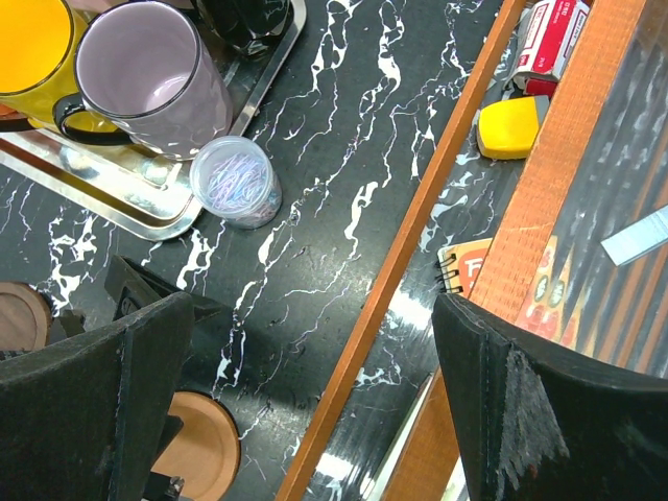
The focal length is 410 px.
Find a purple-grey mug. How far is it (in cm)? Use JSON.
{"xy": [157, 78], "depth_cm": 34.5}
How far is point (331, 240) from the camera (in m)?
0.336
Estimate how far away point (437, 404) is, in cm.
16.0
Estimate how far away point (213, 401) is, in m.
0.320
